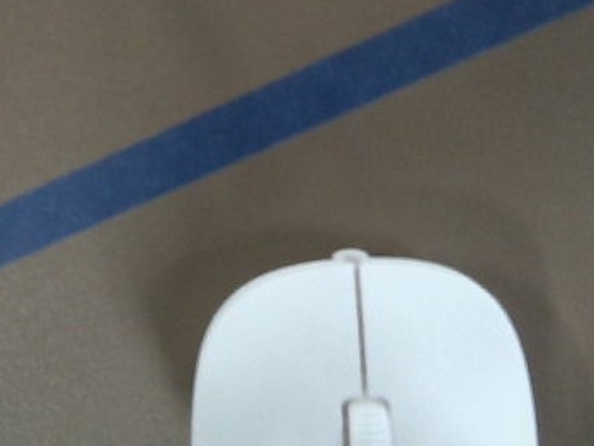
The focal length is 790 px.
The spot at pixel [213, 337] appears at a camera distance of 134 mm.
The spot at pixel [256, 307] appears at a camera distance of 133 mm.
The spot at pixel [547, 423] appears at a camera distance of 161 mm.
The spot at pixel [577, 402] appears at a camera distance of 161 mm.
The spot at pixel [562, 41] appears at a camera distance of 136 mm.
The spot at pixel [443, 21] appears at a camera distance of 134 mm.
